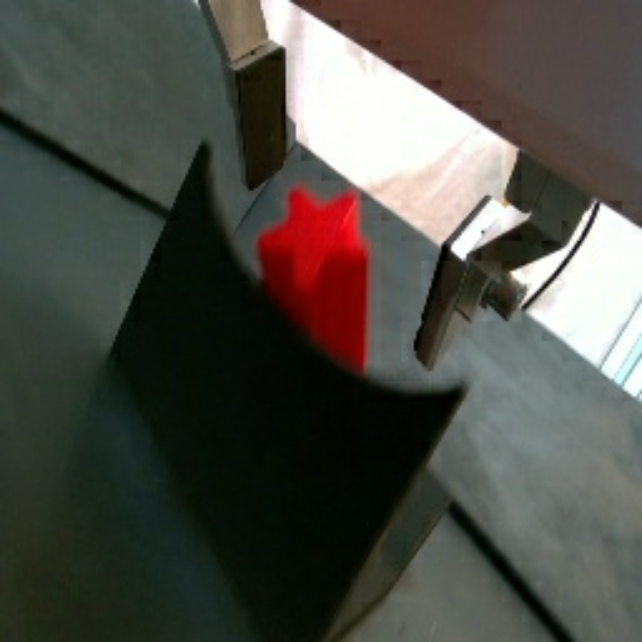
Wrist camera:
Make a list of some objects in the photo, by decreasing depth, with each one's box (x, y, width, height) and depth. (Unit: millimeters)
- red star-shaped block: [258, 188, 111, 183]; 118 mm
- black curved block: [113, 148, 348, 494]; 112 mm

